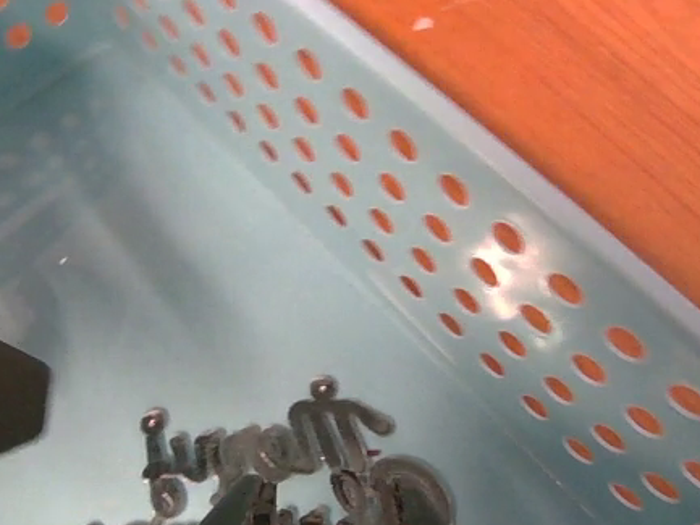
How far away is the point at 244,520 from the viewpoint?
0.075m

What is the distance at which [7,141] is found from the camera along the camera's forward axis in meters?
0.212

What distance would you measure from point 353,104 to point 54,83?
5.21 inches

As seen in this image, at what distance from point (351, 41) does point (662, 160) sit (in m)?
0.141

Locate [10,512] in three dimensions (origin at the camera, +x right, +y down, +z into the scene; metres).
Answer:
(-0.092, 0.068, 0.164)

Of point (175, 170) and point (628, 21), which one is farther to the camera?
point (628, 21)

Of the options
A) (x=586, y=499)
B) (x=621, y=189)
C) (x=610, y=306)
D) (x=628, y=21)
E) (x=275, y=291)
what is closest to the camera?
(x=610, y=306)

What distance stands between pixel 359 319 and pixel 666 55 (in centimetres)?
16.1

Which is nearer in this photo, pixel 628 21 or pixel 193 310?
pixel 193 310

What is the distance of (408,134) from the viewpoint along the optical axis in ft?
0.454

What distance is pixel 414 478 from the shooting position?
17.3 cm

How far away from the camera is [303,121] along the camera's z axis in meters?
0.172

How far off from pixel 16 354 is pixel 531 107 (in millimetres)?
190

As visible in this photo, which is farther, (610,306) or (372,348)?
(372,348)

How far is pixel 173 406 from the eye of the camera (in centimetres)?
17.8

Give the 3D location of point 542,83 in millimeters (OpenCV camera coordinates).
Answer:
(71, -66, 239)

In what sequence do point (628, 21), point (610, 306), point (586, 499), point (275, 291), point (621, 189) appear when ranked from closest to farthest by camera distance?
point (610, 306) → point (586, 499) → point (275, 291) → point (621, 189) → point (628, 21)

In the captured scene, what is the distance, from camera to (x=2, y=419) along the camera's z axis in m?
0.110

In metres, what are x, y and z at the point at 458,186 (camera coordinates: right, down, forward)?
(0.023, -0.016, 0.135)

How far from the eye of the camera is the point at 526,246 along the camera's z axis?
12.9 centimetres

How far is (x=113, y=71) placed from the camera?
0.226m

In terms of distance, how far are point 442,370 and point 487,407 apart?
0.054 feet
